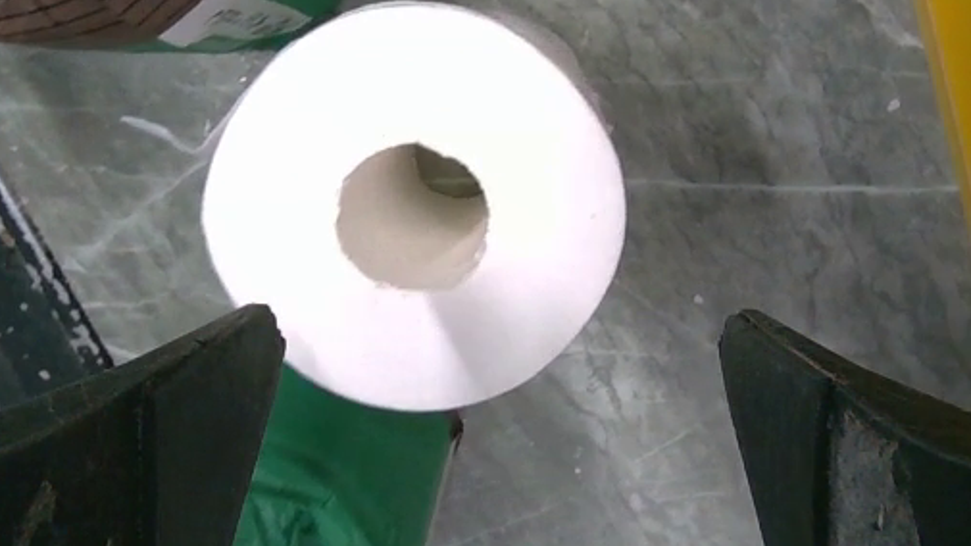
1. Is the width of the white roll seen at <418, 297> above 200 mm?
no
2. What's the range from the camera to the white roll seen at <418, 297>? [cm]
19.8 cm
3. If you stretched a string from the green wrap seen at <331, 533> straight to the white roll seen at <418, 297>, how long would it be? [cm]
7.2 cm
